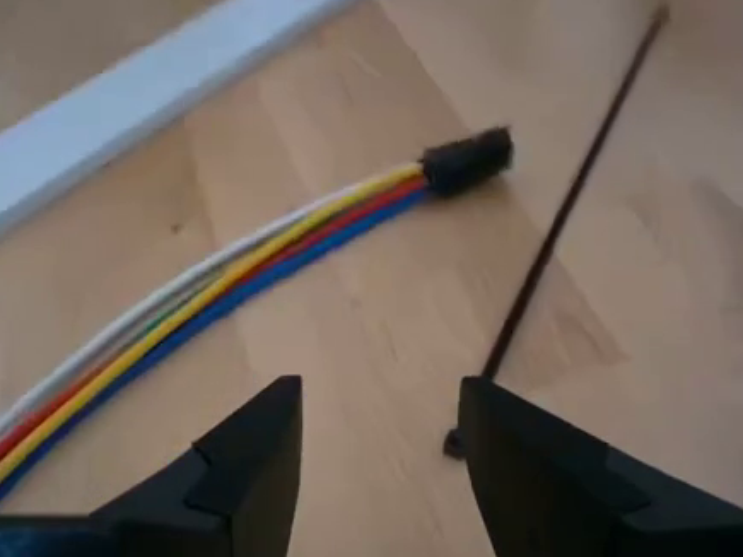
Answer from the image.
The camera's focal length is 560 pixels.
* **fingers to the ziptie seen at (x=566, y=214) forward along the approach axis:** 13.4 centimeters
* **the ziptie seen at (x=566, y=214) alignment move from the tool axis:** 8.5 centimeters to the right, then 1.2 centimeters up
